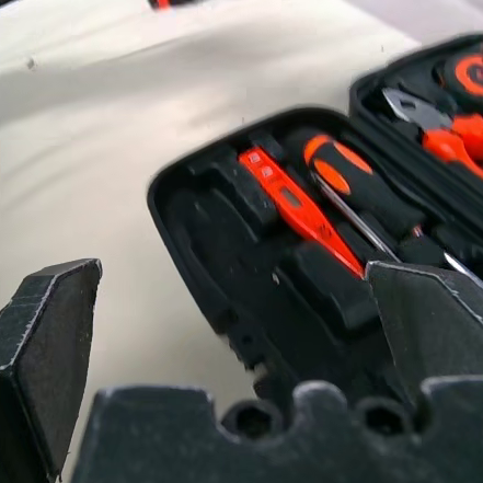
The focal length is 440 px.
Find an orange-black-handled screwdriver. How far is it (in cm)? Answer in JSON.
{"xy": [295, 205], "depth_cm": 23.8}
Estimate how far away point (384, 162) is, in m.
0.249
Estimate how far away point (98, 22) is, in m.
0.429
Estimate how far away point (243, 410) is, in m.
0.053
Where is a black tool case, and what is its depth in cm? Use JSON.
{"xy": [297, 318], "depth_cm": 21.3}
